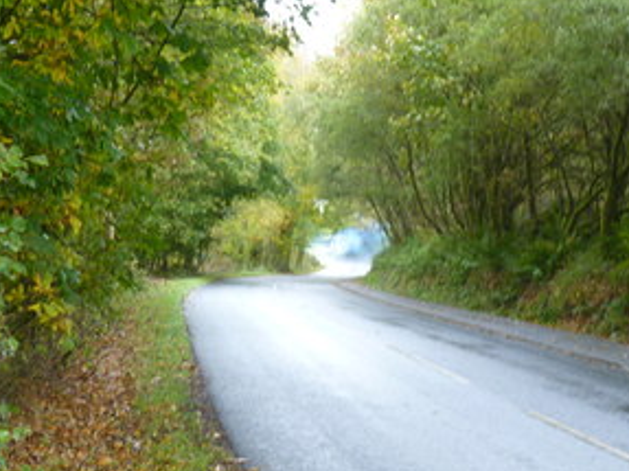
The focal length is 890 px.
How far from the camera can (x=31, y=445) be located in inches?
325

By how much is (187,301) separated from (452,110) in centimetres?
1064

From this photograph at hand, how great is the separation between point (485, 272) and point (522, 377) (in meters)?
15.3

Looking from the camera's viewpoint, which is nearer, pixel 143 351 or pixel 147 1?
pixel 147 1

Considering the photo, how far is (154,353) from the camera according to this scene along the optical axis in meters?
16.0

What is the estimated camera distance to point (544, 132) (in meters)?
26.7

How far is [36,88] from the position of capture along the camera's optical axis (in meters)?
6.47

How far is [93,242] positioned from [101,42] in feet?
12.2

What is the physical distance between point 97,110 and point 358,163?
103 feet

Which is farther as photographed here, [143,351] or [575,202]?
[575,202]

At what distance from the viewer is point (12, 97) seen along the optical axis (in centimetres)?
605

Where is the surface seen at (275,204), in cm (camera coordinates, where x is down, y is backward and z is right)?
(-210, -6175, -260)

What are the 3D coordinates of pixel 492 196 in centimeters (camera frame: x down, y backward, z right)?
(-144, -3184, 648)

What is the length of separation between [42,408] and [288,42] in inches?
202

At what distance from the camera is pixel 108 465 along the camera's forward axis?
27.0 feet

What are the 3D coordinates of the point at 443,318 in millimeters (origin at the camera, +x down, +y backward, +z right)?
(2370, -24996, 3705)

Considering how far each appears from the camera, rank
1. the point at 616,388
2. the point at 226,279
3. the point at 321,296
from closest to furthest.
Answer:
the point at 616,388, the point at 321,296, the point at 226,279

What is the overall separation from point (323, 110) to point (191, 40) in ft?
89.2

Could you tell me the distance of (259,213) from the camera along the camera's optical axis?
61366mm

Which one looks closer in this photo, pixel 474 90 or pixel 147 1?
pixel 147 1

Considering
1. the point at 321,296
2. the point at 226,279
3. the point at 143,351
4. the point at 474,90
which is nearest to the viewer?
the point at 143,351

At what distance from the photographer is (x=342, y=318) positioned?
23476 millimetres

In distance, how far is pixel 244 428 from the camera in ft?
34.0
